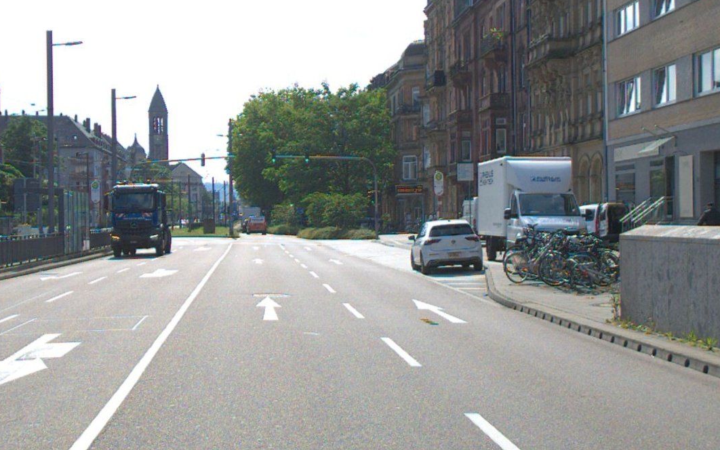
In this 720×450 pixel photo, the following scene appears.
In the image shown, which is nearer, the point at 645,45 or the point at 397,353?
the point at 397,353

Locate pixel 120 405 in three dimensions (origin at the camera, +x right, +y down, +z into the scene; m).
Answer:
(-2.10, 1.51, 9.49)

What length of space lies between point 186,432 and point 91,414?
1.25 m

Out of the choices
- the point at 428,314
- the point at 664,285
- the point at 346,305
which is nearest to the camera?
the point at 664,285

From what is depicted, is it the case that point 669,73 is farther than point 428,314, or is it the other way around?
point 669,73

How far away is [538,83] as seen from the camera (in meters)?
61.0

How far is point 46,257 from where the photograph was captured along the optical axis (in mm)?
40804

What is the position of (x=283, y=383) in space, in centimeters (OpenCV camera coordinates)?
(-76, 150, 1089)

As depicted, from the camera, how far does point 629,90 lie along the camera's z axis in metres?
49.3

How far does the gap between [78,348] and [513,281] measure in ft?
47.1

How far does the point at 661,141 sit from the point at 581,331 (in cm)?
3029

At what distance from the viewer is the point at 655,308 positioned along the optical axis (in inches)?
601

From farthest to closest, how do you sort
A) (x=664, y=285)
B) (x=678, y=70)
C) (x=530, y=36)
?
1. (x=530, y=36)
2. (x=678, y=70)
3. (x=664, y=285)

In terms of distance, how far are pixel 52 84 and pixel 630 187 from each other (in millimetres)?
25096

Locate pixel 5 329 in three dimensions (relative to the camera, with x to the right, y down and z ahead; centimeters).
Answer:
(-558, 158, 1692)

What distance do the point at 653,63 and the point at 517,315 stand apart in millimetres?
28903

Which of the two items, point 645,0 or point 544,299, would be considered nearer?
point 544,299

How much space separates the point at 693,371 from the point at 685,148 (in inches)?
1263

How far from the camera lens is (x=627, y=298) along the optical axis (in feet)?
53.2

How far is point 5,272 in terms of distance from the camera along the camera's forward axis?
3332 centimetres

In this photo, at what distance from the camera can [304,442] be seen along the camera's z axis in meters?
7.94

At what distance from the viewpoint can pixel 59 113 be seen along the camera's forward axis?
44438 millimetres

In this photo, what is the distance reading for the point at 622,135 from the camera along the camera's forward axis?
49.7 meters
